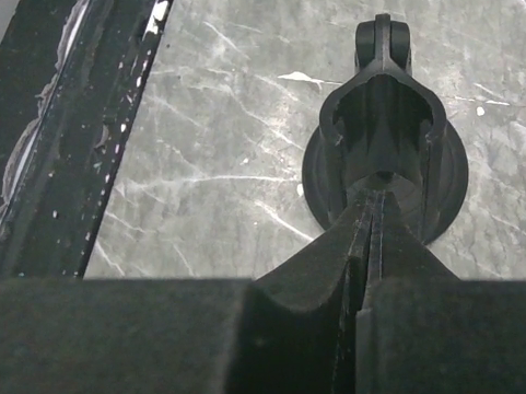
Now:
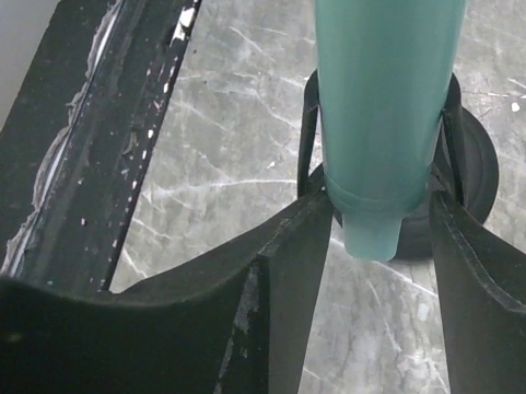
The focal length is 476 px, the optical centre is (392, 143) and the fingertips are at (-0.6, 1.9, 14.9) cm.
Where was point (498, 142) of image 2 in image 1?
[464, 145]
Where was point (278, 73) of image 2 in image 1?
[252, 71]
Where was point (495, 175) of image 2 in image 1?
[465, 176]
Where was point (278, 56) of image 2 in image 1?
[252, 53]
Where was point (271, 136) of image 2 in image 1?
[245, 133]
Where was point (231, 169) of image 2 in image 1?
[204, 164]
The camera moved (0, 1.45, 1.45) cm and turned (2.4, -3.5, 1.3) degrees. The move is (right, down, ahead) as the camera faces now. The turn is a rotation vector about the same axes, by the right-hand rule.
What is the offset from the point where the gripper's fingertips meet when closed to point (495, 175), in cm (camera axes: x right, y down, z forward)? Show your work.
In image 1: (465, 176)
Lens distortion: small
Without the rotation = (465, 176) rotated by (-2.4, 3.5, -1.3) degrees = (496, 195)
Shift in y = 195 - 175 = 20 px
Pixels from centre = 195 - 143 = 52 px
Depth = (focal length · move down - pixels from centre · move ahead) / shift = (476 · 1.45 - 52 · 1.45) / 20 = (690.2 - 75.4) / 20 = 614.8 / 20 = 30.7 cm
Right of the camera = (x - centre x) · depth / focal length = (495 - 392) · 30.7 / 476 = 6.6 cm
Down from the camera = (y - centre y) · depth / focal length = (175 - 143) · 30.7 / 476 = 2.1 cm
Offset = (right, down, depth) - fingertips = (6.6, 2.1, 30.7) - (-0.6, 1.9, 14.9) = (7.2, 0.2, 15.8) cm
Between the fingers? no
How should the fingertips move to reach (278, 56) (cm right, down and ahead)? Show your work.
In image 1: (252, 53)
Lens distortion: small
Without the rotation = (252, 53) rotated by (-2.4, 3.5, -1.3) degrees = (282, 78)
Shift in y = 78 - 56 = 22 px
Pixels from centre = 78 - 143 = -65 px
Depth = (focal length · move down - pixels from centre · move ahead) / shift = (476 · 1.45 - (-65) · 1.45) / 22 = (690.2 - (-94.25)) / 22 = 784.45 / 22 = 35.7 cm
Right of the camera = (x - centre x) · depth / focal length = (278 - 392) · 35.7 / 476 = -8.6 cm
Down from the camera = (y - centre y) · depth / focal length = (56 - 143) · 35.7 / 476 = -6.5 cm
Offset = (right, down, depth) - fingertips = (-8.6, -6.5, 35.7) - (-0.6, 1.9, 14.9) = (-8.0, -8.4, 20.8) cm
Between the fingers? no
